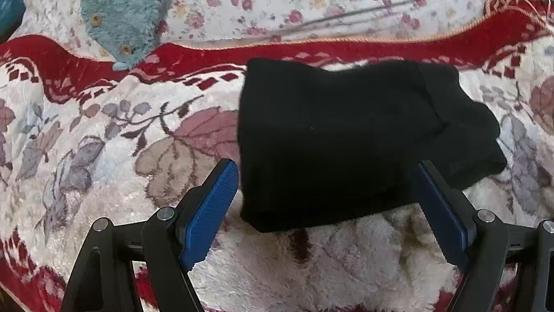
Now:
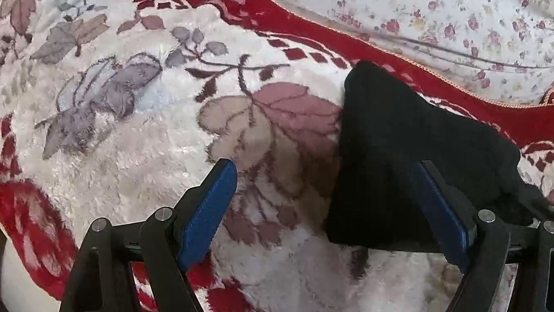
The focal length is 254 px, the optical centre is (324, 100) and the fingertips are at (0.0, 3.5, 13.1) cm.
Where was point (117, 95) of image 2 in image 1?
[75, 175]
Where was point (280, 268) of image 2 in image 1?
[223, 268]
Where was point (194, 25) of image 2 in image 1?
[119, 98]
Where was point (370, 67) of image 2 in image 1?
[259, 64]
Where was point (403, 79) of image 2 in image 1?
[316, 59]
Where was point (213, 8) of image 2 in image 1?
[131, 77]
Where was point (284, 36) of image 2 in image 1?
[198, 72]
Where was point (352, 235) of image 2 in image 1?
[280, 221]
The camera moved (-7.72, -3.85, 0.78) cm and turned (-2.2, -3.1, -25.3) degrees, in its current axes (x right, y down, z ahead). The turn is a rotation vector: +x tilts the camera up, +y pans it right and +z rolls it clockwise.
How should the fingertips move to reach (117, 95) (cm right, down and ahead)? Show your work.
Match in image 1: (75, 175)
Lens distortion: too large to triangulate
Depth ~ 16.5 cm
Right of the camera ~ -18.0 cm
Down from the camera ~ -0.4 cm
From the fingertips = (right, down, depth) - fingertips = (-18.0, -0.4, 16.5) - (0.0, 3.5, 13.1) = (-18.0, -3.9, 3.4) cm
Is that point where the fingertips would close? no
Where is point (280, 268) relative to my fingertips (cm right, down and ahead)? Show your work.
Match in image 1: (223, 268)
Lens distortion: too large to triangulate
Depth ~ 14.0 cm
Right of the camera ~ -3.0 cm
Down from the camera ~ 11.2 cm
From the fingertips = (right, down, depth) - fingertips = (-3.0, 11.2, 14.0) - (0.0, 3.5, 13.1) = (-3.0, 7.7, 0.9) cm
Is that point where the fingertips would close? no
